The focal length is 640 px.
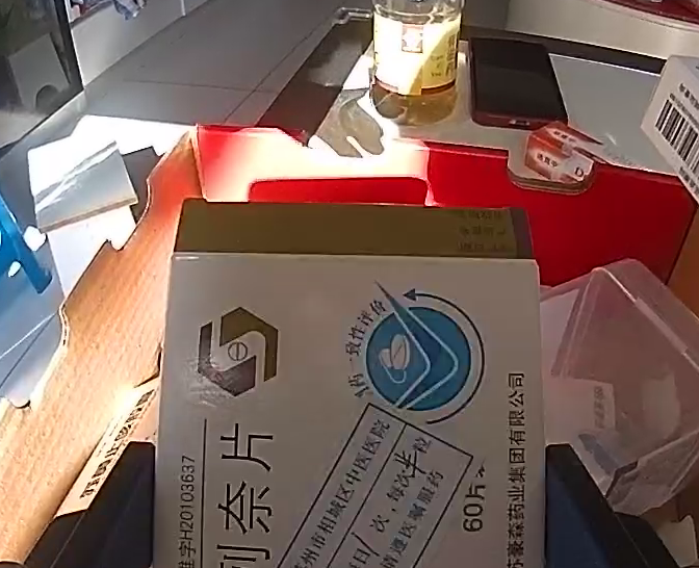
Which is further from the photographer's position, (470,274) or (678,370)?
(678,370)

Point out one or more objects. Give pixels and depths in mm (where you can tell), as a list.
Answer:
- red carton (566,212): 274 mm
- white pill box (347,483): 101 mm
- clear tub (644,389)

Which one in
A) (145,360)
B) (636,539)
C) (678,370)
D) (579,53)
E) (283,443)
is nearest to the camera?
(636,539)

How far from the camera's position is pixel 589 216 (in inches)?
10.77

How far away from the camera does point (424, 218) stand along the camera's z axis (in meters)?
0.12

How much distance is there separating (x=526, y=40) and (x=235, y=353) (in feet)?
1.91

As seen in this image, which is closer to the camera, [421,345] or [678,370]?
[421,345]

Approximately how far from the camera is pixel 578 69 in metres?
0.54

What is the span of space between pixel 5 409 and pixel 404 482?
0.14 m

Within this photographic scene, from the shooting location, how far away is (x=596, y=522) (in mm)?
85

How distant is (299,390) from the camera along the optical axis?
105mm

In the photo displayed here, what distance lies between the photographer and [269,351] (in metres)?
0.11

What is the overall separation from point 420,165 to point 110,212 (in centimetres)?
81.7

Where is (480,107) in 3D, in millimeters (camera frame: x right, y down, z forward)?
(99, -133, 463)

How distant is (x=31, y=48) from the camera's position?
1.39m

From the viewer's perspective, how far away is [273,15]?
2108 millimetres

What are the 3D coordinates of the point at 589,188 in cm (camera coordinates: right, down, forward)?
(10.5, -4.2, 26.5)

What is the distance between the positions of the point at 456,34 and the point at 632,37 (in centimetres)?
116.0
